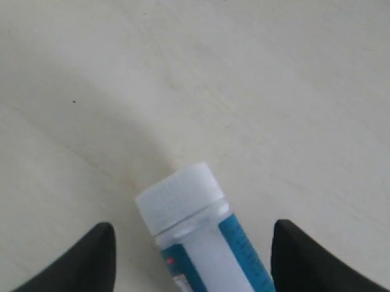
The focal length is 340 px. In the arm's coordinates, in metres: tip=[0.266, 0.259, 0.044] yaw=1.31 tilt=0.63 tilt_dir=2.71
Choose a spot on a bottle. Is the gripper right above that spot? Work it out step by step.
Bottle: at (208, 258)
Where the gripper would land: (193, 245)
Gap right in the image ≈ 0.005 m
Gap up in the image ≈ -0.005 m
Image right, in the arm's axes = (cos(yaw), sin(yaw)) = (cos(1.31), sin(1.31)) = (0.258, 0.966)
Image up, in the arm's axes = (-sin(yaw), cos(yaw)) = (-0.966, 0.258)
Move = gap right × image right + gap up × image up = 0.005 × (0.258, 0.966) + (-0.005) × (-0.966, 0.258) = (0.006, 0.004) m
New position = tip + move = (0.266, 0.259) + (0.006, 0.004) = (0.272, 0.263) m
Length of the move = √(0.006² + 0.004²) = 0.007 m
Lined up (within 0.02 m)? 0.007 < 0.02, so yes
